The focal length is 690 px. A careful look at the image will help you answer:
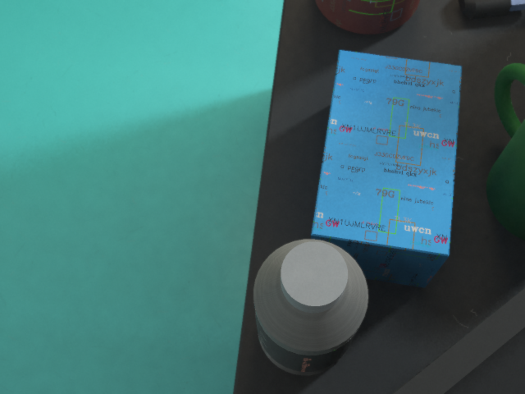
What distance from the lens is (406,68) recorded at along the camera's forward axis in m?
0.41

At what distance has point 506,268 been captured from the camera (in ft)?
1.40

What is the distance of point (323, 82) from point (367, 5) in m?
0.06

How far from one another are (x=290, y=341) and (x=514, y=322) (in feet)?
0.33

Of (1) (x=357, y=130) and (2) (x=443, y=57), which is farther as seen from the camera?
(2) (x=443, y=57)

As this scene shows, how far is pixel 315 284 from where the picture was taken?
0.30 meters

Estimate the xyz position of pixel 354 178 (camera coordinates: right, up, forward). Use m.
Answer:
(0.051, 0.010, 0.380)

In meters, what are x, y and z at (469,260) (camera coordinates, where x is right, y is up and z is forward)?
(0.129, -0.040, 0.428)

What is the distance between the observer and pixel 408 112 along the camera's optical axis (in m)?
0.40

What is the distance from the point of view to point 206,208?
1.20m

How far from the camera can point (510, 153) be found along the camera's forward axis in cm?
40.0

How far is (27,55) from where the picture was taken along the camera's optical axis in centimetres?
132.9

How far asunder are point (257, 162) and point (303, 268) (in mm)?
929

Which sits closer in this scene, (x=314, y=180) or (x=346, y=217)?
(x=346, y=217)

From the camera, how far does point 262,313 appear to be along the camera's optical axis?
1.091ft

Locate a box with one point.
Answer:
[390, 166]

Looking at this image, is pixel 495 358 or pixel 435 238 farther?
pixel 495 358

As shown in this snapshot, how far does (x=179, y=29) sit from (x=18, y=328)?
63.2 centimetres
